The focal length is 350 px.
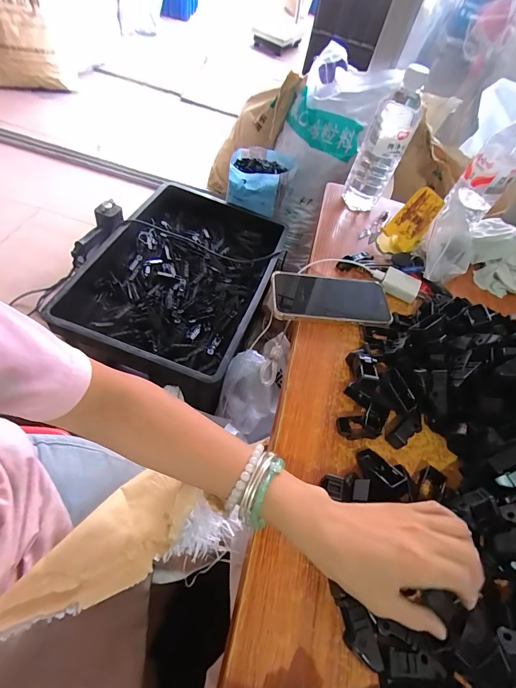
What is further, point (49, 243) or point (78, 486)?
point (49, 243)

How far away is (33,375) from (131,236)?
811 mm

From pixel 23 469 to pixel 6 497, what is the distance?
33 mm

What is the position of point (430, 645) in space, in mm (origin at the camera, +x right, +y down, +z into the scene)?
(136, 238, 273)

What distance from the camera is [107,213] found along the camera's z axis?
1.026 metres

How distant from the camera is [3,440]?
1.218 feet

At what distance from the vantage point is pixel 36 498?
37.1cm

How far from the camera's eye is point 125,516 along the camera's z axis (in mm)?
339

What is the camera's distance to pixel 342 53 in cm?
105.3

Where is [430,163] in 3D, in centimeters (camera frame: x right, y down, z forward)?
(51.3, -53.7, 103.3)

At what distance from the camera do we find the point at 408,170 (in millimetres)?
1133

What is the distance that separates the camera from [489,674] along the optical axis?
10.70 inches

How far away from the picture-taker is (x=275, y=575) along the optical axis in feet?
0.983

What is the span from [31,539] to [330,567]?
0.302 metres

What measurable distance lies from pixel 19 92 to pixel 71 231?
989 millimetres

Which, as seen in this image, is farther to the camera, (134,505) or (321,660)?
(134,505)

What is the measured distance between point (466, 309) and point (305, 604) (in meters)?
0.393

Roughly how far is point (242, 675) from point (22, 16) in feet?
7.533

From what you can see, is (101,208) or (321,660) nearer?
(321,660)

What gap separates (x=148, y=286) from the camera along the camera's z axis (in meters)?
0.868

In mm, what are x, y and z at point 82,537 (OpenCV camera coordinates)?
(-162, 179, 319)

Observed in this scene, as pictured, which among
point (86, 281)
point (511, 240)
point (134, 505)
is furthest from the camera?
point (86, 281)

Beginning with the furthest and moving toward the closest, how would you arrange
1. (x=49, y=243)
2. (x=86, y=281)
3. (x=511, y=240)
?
(x=49, y=243), (x=86, y=281), (x=511, y=240)
